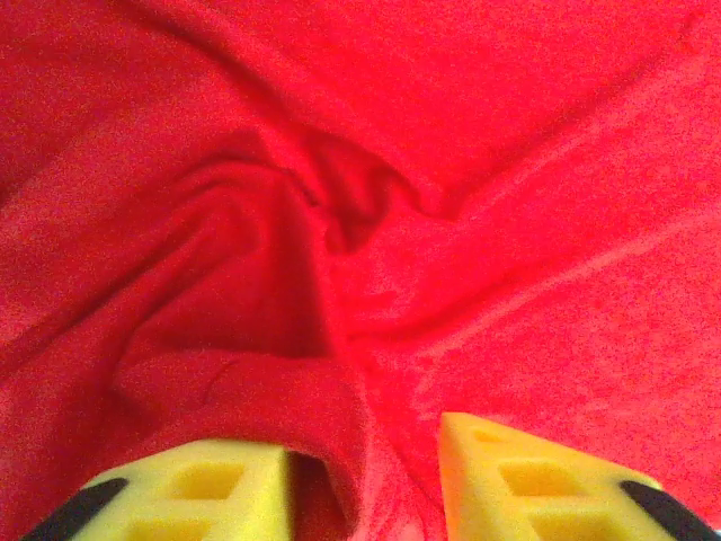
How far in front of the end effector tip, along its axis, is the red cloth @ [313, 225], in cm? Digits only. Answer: 7.9
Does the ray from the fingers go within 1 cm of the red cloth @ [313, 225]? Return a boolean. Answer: False
